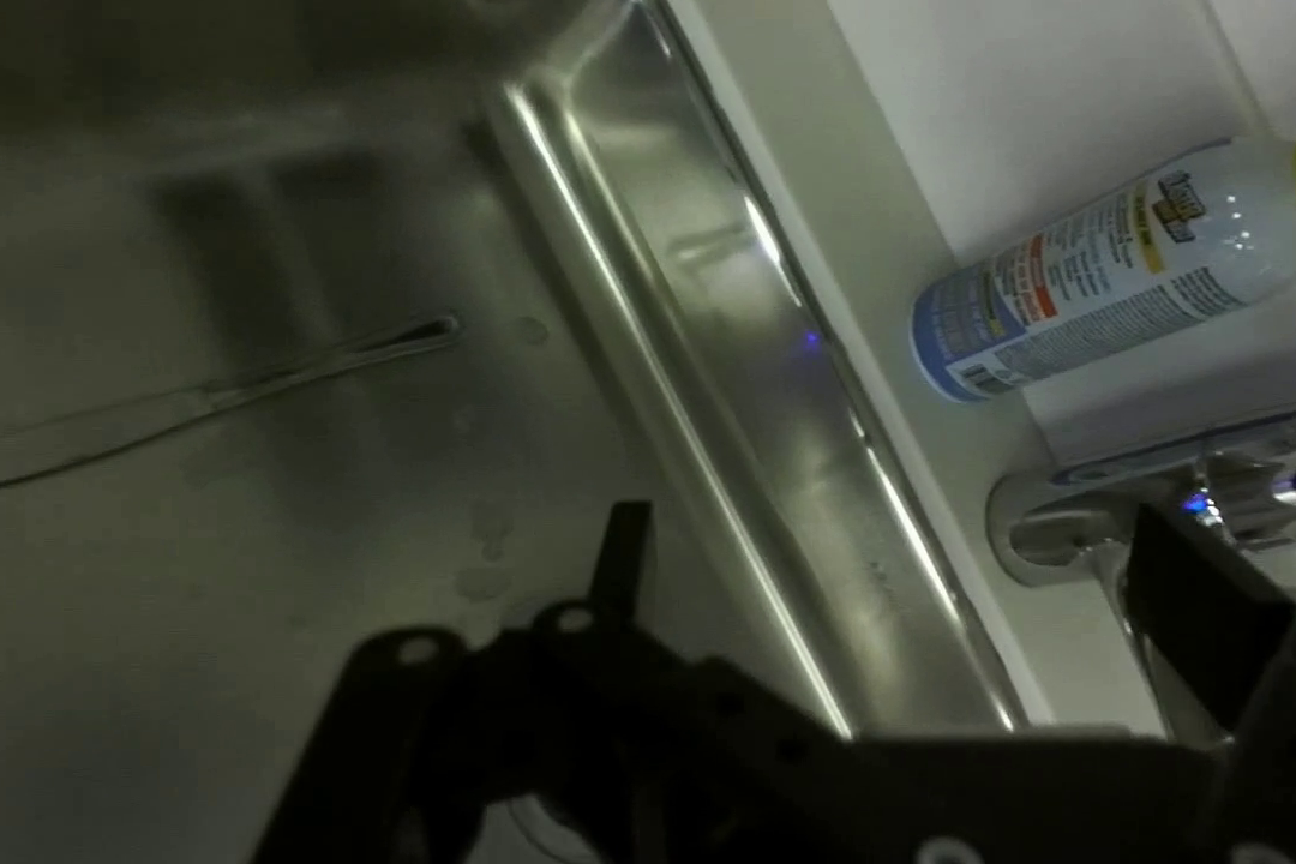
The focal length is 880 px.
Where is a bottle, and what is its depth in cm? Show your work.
Location: (1188, 244)
Opposite edges: (1130, 183), (1199, 320)
Span in the image = sqrt((1199 - 1130)^2 + (320 - 183)^2) = 153 px
Physical span ≈ 6.2 cm
Depth = focal length * physical span / span in the image = 880 * 6.2 / 153 = 35.7 cm
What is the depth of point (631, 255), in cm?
54.5
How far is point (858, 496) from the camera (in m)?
0.46
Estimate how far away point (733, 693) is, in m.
0.09
